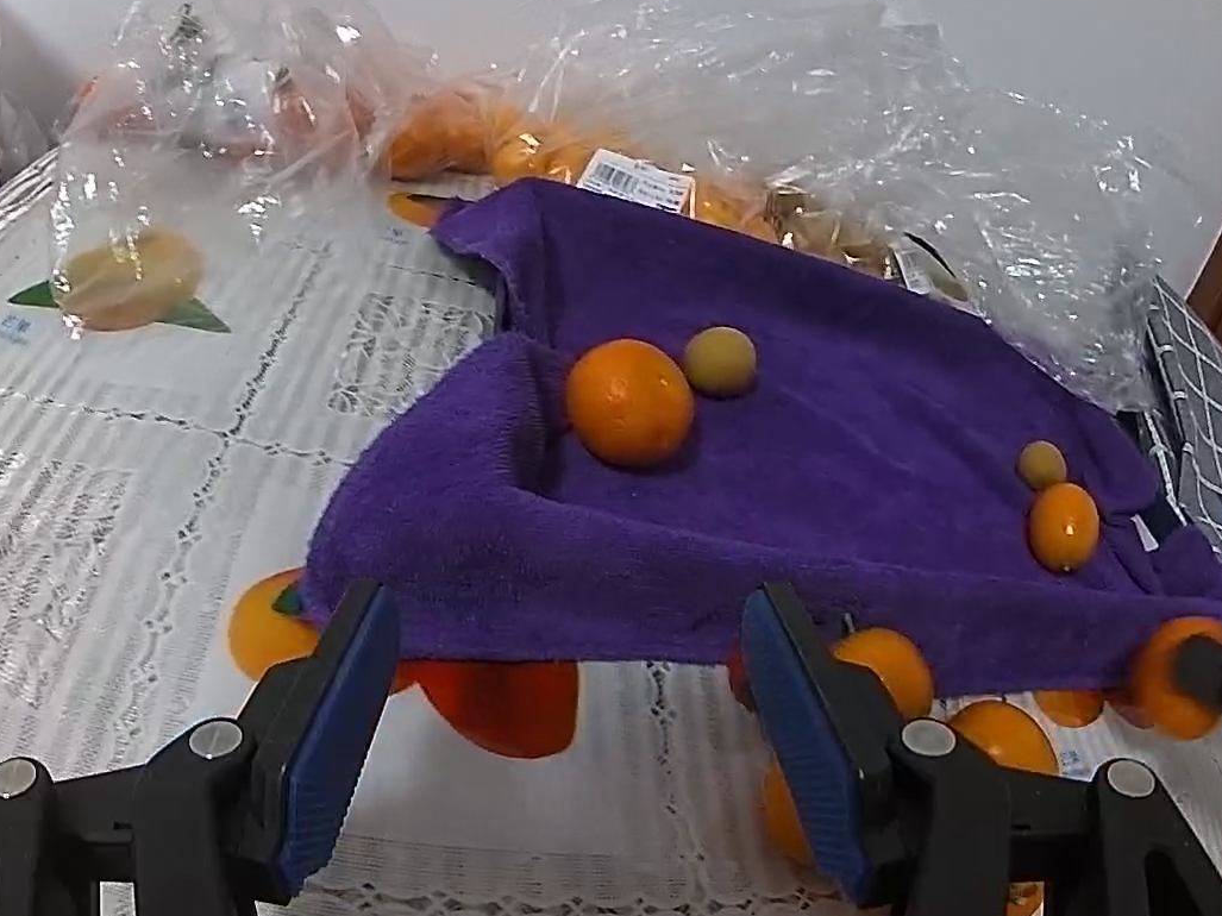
A gripper closing on the small orange at 626,395 needs an opening of about 0.037 meters.
The purple terry towel appears at a camera distance of 0.261 meters.
The small orange at 626,395 appears at a camera distance of 0.215 meters.
